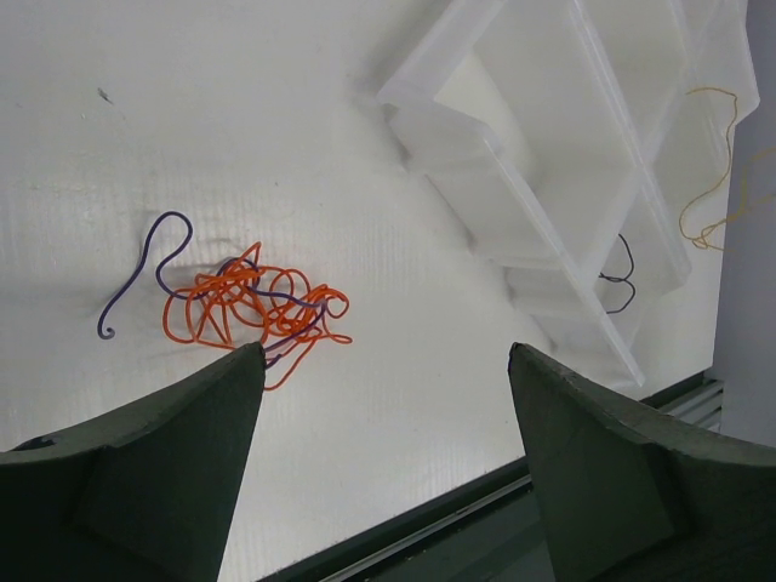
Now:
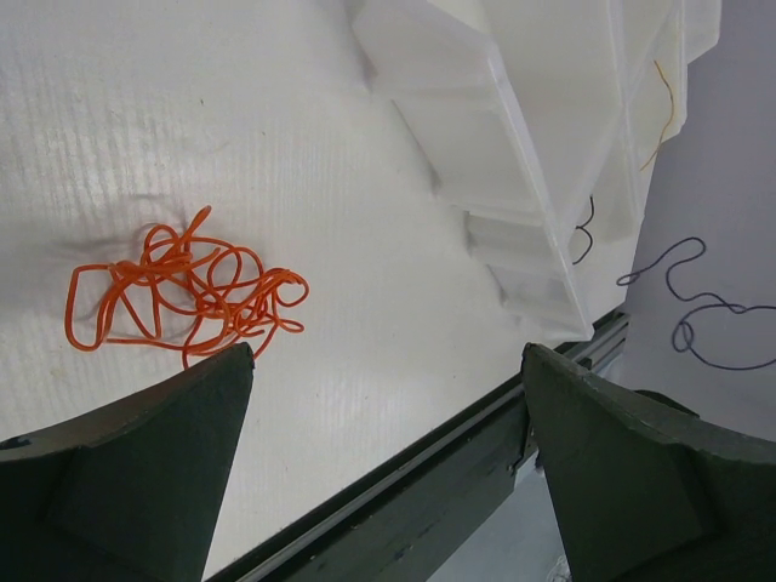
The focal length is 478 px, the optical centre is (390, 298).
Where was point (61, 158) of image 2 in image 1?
[183, 223]
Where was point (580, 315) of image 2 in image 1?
[622, 359]
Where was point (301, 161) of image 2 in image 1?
[351, 224]
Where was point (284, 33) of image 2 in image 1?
[336, 134]
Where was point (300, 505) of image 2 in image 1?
[354, 523]
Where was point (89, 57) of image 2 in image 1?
[205, 159]
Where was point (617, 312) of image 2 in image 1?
[707, 378]
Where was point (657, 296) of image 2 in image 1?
[751, 360]
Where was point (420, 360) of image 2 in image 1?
[468, 401]
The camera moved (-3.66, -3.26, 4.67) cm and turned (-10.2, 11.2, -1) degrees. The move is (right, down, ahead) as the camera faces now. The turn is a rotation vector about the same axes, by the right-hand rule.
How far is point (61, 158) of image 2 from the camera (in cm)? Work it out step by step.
Match in image 1: (183, 223)
Lens distortion: small
Without the rotation = (183, 223) rotated by (10.2, -11.2, 1) degrees = (48, 112)
Shift in y = 112 - 158 = -46 px
Pixels from centre = 112 - 298 = -186 px
Depth = (focal length * move down - pixels from centre * move ahead) / shift = (478 * (-3.26) - (-186) * 4.67) / (-46) = (-1558.28 - (-868.62)) / (-46) = -689.66 / (-46) = 15.0 cm
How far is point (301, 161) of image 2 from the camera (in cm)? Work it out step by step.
Match in image 1: (351, 224)
Lens distortion: small
Without the rotation = (351, 224) rotated by (10.2, -11.2, 1) degrees = (252, 127)
Shift in x = 252 - 301 = -49 px
Pixels from centre = 252 - 390 = -138 px
Depth = (focal length * move right - pixels from centre * move ahead) / shift = (478 * (-3.66) - (-138) * 4.67) / (-49) = (-1749.48 - (-644.46)) / (-49) = -1105.02 / (-49) = 22.6 cm
